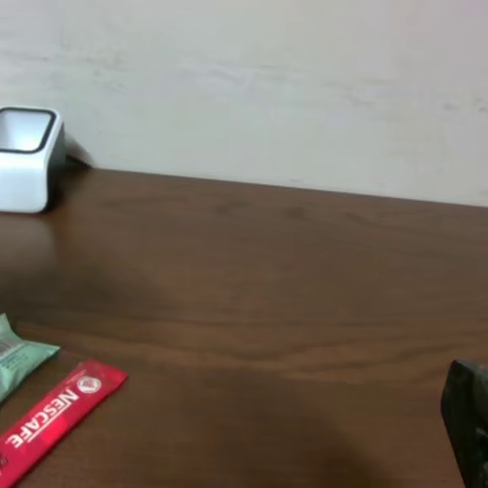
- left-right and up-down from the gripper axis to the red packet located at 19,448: left: 4.3 inches and down: 5.3 inches
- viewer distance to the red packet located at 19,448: 9.6 inches
